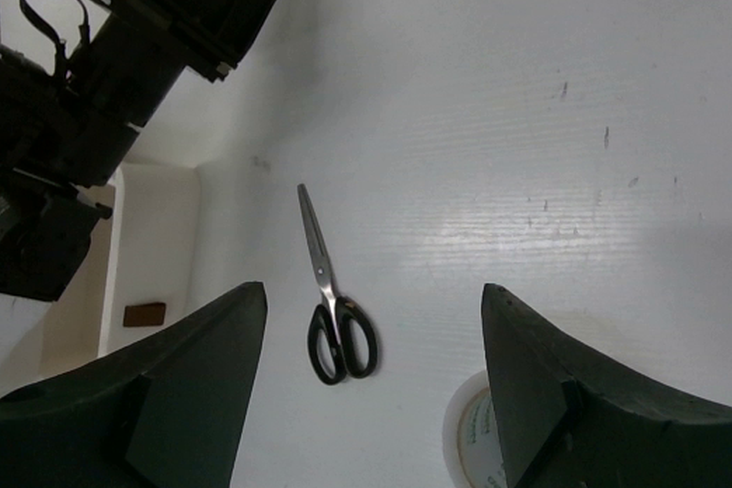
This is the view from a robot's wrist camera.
Operator: The white tape roll at (x=478, y=453) is how far from the camera?
(A) 0.480 metres
(B) 0.716 metres
(C) 0.322 metres
Robot: (C) 0.322 metres
Operator: Please say if the white tape roll at (x=478, y=453) is on the left or right of the tool.
(A) left
(B) right
Robot: (B) right
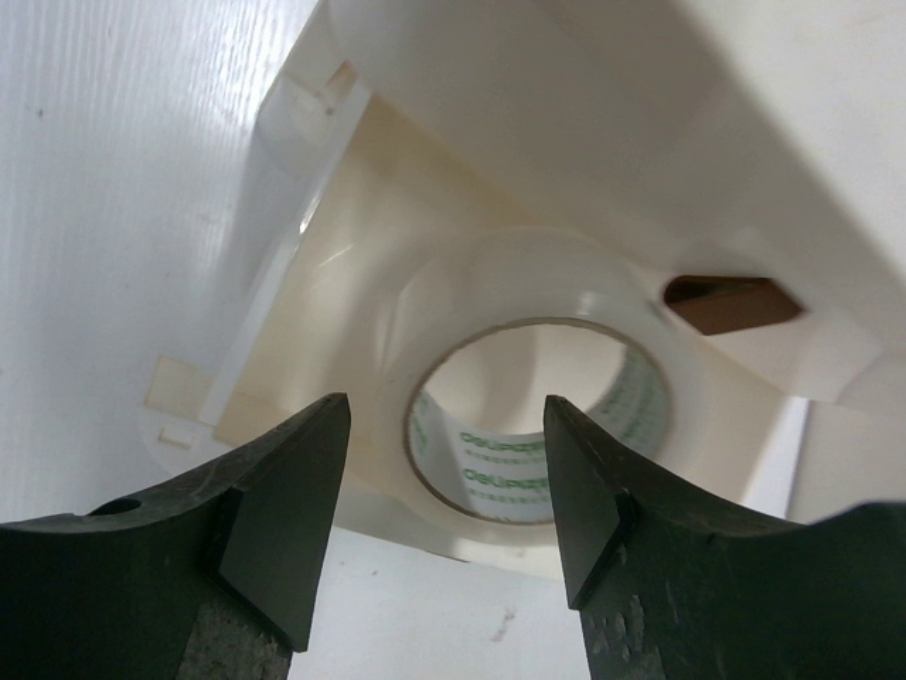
Operator: The white tape roll is how far from the camera?
(A) 0.745 metres
(B) 0.369 metres
(C) 0.525 metres
(D) 1.058 metres
Robot: (B) 0.369 metres
Operator: Please say if the open white drawer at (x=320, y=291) is on the left or right of the tool.
(A) right
(B) left
Robot: (B) left
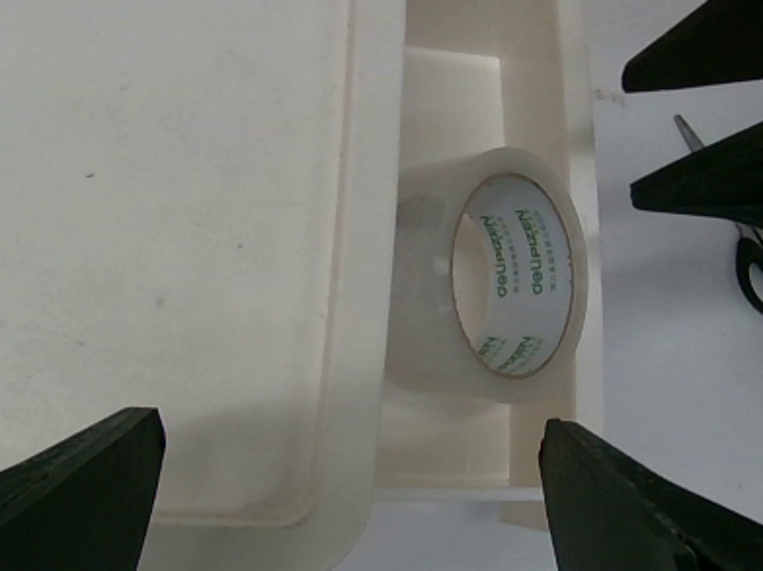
Operator: The tape roll at (x=522, y=260) is how far from the camera?
(A) 1.358 metres
(B) 0.166 metres
(C) 0.335 metres
(D) 0.674 metres
Robot: (C) 0.335 metres
Operator: Please say if the tape roll at (x=522, y=260) is on the left or right of the tool.
(A) right
(B) left
Robot: (A) right
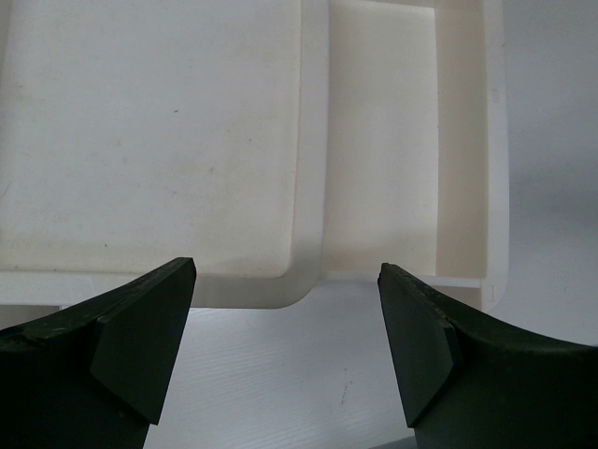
Operator: The drawer at (x=383, y=140) is how far from the camera?
(A) 0.286 metres
(B) 0.768 metres
(C) 1.259 metres
(D) 0.468 metres
Robot: (A) 0.286 metres
Operator: Please say if the drawer at (x=383, y=140) is on the left or right of the tool.
(A) left
(B) right
Robot: (B) right
